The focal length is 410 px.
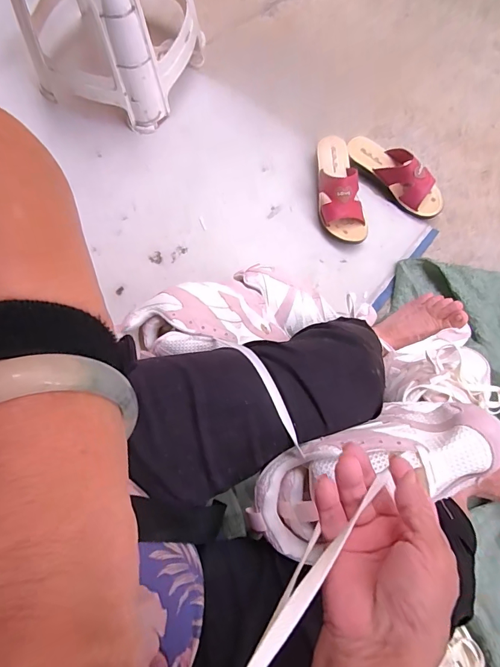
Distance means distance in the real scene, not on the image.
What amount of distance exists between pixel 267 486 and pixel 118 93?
798 millimetres

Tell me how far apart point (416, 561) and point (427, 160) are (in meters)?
0.855

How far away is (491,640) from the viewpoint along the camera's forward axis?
632 mm

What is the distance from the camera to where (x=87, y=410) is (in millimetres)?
126

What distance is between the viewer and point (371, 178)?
0.847 metres

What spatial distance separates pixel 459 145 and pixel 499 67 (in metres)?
0.238

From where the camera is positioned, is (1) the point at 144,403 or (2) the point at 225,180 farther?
(2) the point at 225,180

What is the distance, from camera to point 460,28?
0.956 metres

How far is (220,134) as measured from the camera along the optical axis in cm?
88.7

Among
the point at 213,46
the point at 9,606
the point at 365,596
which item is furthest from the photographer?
the point at 213,46

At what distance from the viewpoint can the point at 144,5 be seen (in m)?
0.908

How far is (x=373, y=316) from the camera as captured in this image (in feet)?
2.383

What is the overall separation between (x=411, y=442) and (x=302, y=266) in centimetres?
51.9

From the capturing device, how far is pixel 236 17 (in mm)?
978

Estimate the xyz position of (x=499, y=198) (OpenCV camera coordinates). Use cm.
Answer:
(52.4, -28.5, 85.6)

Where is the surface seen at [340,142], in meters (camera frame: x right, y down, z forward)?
(0.184, -0.388, 0.827)

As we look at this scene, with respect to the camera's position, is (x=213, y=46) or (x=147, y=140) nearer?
(x=147, y=140)

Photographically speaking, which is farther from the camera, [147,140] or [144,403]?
[147,140]

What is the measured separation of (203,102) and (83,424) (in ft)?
3.155

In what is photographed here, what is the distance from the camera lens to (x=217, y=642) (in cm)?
31.9

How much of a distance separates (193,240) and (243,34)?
22.19 inches

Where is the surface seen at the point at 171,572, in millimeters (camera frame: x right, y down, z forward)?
(-59, 181, 309)

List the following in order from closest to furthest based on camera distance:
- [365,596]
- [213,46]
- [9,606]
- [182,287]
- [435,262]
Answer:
[9,606] → [365,596] → [182,287] → [435,262] → [213,46]
